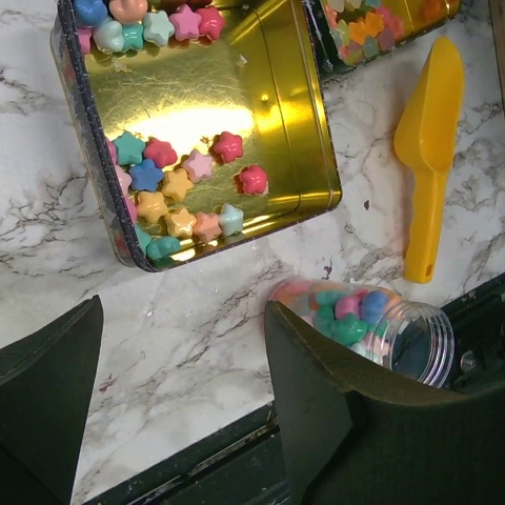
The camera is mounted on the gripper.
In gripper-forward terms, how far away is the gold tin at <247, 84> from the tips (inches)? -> ~9.3 inches
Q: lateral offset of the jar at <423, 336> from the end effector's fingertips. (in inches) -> right: 6.1 inches
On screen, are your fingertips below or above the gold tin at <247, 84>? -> below
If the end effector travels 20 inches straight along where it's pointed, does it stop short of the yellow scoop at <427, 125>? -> no
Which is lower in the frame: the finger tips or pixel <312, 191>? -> the finger tips
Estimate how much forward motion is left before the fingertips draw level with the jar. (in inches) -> ~2.1 inches
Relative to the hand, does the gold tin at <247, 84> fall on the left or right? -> right
